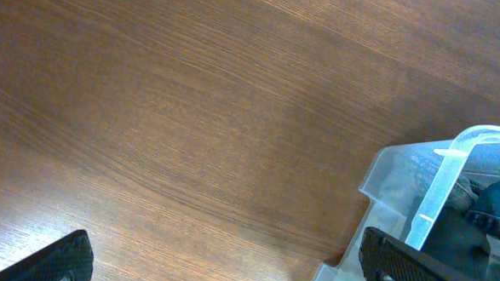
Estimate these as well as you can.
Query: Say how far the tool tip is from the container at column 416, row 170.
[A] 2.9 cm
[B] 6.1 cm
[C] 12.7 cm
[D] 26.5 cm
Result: [D]
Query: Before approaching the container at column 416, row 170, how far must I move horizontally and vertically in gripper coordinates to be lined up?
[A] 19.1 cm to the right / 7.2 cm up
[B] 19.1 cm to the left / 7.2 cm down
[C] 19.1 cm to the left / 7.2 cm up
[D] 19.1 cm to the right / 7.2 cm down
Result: [D]
